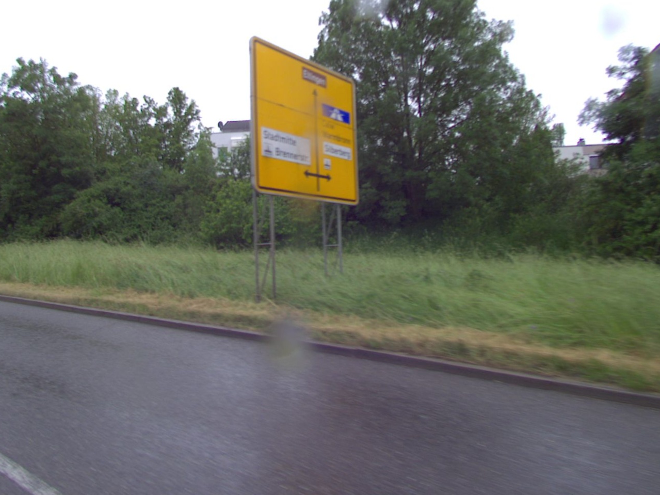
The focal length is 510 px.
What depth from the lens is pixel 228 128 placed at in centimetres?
5927

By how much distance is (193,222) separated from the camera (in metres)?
26.4

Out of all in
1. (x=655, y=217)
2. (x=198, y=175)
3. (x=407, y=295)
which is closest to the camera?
(x=407, y=295)

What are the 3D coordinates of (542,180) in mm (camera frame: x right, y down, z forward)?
(8858, -2774, 22871)

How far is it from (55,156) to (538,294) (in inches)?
1049

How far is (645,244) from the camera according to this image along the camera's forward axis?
57.0 feet

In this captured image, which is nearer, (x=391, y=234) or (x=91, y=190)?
(x=391, y=234)

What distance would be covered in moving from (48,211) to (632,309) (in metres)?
27.0

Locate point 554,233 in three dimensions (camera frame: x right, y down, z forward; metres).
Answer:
(8.57, -0.57, 21.03)

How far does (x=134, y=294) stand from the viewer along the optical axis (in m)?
9.82

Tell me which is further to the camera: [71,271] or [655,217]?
[655,217]

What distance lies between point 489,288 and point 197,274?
5436 mm

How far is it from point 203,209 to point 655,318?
2308cm

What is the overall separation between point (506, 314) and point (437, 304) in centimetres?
89

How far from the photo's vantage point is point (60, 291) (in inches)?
434

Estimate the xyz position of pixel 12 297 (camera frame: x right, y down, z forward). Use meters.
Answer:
(-6.81, 1.06, 10.42)

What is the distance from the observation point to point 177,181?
28.0 meters

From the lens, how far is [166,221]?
2652cm

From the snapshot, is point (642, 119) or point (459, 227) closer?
point (642, 119)

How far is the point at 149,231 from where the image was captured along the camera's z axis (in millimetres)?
25029

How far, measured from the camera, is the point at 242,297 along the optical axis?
8.96 m

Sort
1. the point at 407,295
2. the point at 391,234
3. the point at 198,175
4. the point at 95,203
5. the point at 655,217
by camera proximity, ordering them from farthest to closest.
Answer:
the point at 198,175 → the point at 95,203 → the point at 391,234 → the point at 655,217 → the point at 407,295

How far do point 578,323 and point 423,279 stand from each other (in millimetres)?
3147
